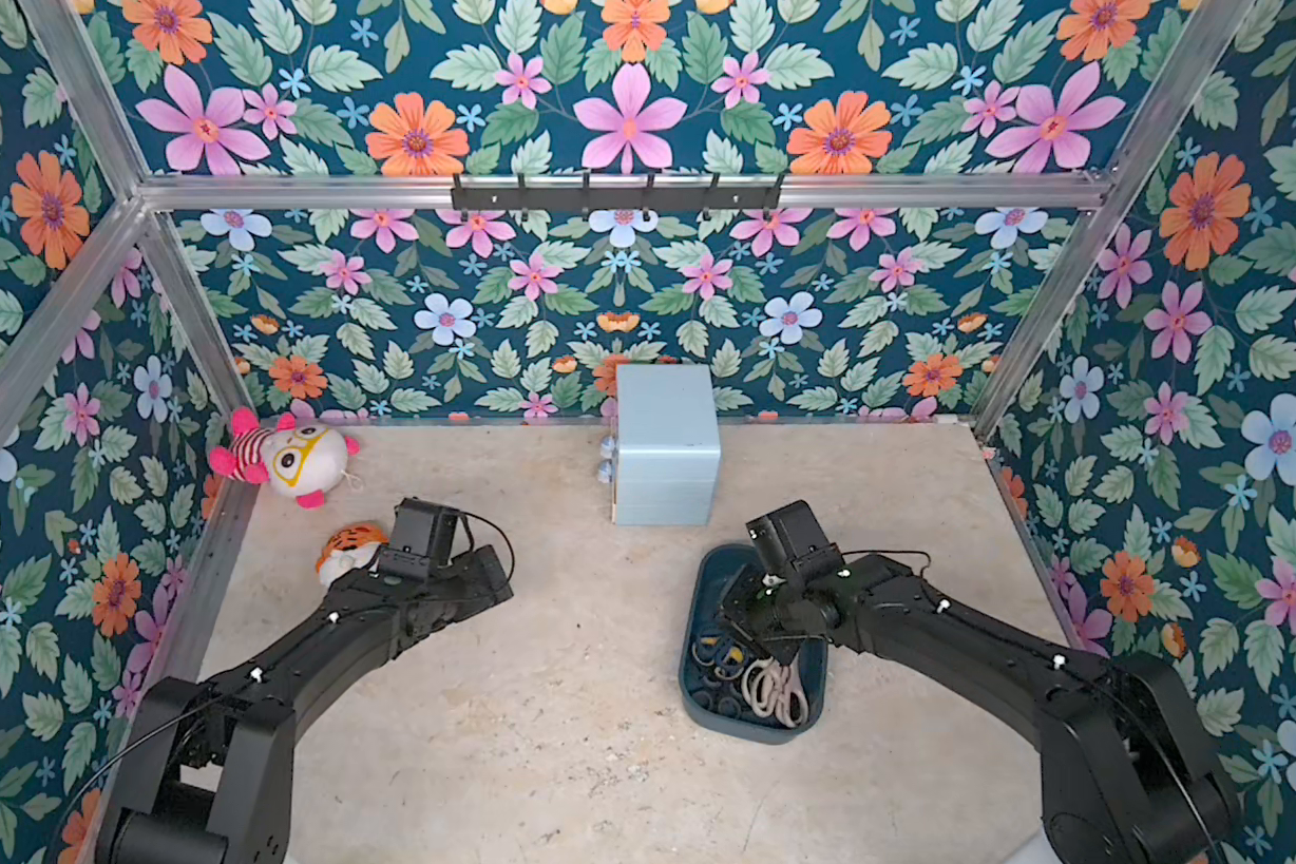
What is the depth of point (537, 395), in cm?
123.4
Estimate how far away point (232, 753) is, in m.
0.46
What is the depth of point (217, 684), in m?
0.49
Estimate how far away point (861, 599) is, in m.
0.64
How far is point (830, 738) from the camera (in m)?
0.91
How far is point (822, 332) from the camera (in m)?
1.15
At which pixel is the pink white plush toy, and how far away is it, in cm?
(305, 462), 108.8 cm
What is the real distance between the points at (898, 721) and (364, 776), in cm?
62.9
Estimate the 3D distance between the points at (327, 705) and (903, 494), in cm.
89.9
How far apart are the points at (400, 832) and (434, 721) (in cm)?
12.9
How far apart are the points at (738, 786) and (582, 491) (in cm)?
47.1
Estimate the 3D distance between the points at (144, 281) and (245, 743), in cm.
78.4
